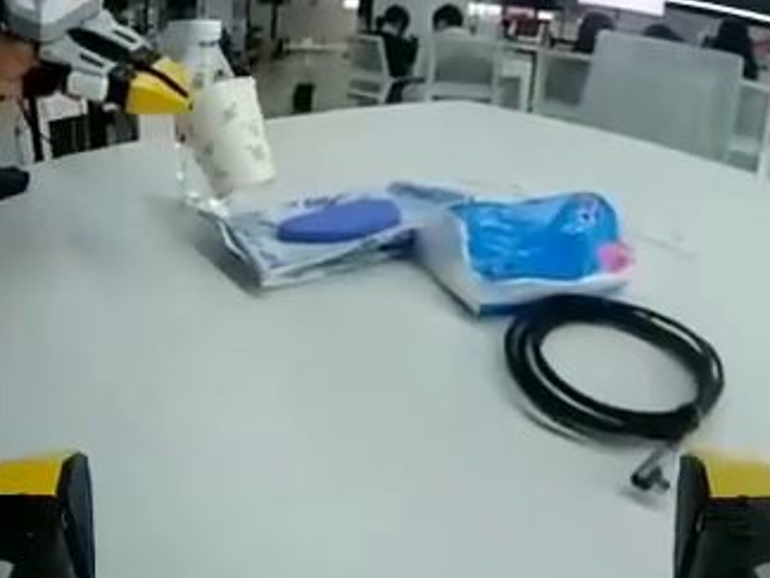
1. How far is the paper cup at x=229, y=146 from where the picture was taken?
From where the picture was taken, the paper cup at x=229, y=146 is about 38.2cm away.
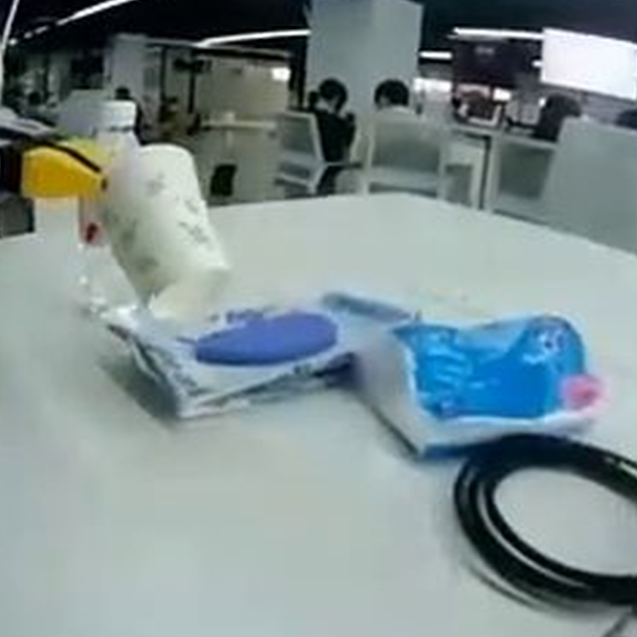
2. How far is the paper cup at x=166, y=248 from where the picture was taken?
From where the picture was taken, the paper cup at x=166, y=248 is about 31.5cm away.
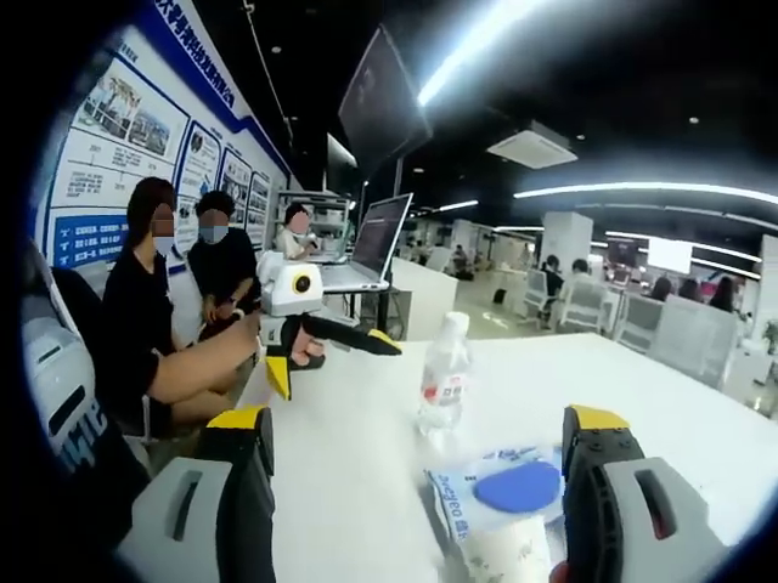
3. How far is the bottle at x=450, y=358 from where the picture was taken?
From where the picture was taken, the bottle at x=450, y=358 is about 29.7cm away.
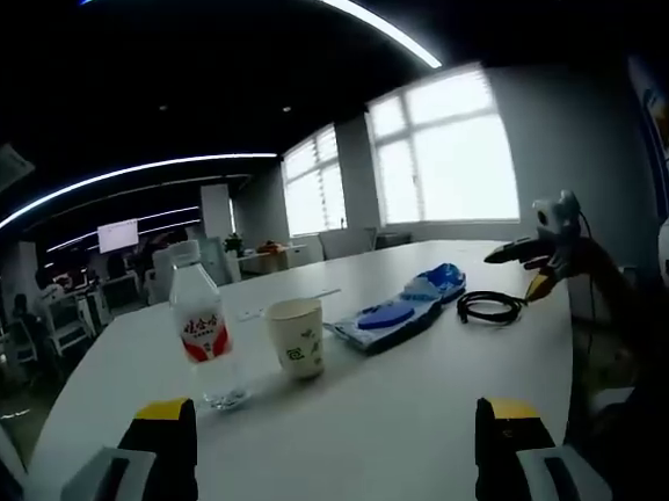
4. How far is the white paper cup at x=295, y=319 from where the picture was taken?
From where the picture was taken, the white paper cup at x=295, y=319 is about 23.9cm away.
